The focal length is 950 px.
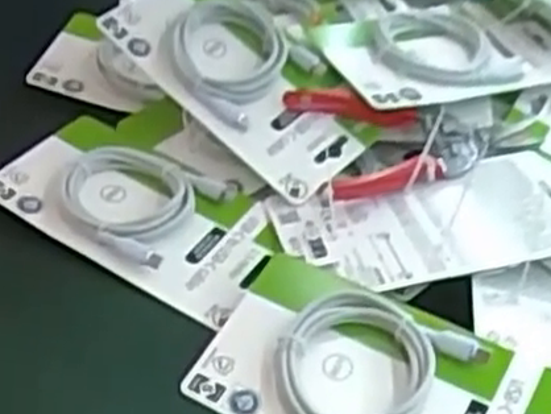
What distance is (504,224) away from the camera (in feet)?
1.781

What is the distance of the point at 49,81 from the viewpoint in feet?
2.195

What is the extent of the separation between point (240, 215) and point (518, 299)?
16.7 centimetres

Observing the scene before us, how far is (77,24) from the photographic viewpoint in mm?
710

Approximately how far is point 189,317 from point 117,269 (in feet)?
0.175

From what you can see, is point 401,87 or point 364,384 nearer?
point 364,384

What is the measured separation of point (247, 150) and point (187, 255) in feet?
0.291

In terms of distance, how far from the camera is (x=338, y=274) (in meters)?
0.519

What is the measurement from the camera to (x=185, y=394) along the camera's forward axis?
18.34 inches

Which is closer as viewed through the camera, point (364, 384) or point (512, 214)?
point (364, 384)

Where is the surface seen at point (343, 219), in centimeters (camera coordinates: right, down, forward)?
(4.0, 0.7, 55.6)

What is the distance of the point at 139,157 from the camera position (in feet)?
1.925

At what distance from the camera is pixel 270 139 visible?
23.21 inches

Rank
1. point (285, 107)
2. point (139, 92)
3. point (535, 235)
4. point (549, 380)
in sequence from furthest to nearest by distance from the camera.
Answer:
point (139, 92) > point (285, 107) > point (535, 235) > point (549, 380)

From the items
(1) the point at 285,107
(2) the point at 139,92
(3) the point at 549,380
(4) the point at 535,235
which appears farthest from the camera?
(2) the point at 139,92

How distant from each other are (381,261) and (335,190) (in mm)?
54

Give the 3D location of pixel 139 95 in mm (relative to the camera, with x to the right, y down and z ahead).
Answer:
(-95, -77, 656)

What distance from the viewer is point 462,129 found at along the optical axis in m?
0.625

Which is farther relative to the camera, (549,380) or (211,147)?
(211,147)

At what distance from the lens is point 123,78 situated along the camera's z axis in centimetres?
67.0

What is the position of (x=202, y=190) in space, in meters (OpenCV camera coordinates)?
(-0.044, -0.010, 0.573)

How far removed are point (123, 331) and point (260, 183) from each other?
133 mm

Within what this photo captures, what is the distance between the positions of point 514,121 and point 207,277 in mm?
244
